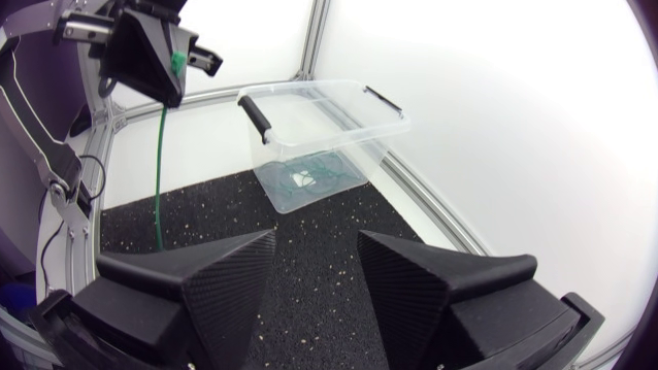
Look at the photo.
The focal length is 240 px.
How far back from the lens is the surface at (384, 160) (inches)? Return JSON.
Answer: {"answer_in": 23.7}
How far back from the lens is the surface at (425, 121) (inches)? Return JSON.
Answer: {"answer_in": 20.2}
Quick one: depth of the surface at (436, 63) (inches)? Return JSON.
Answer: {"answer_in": 17.1}
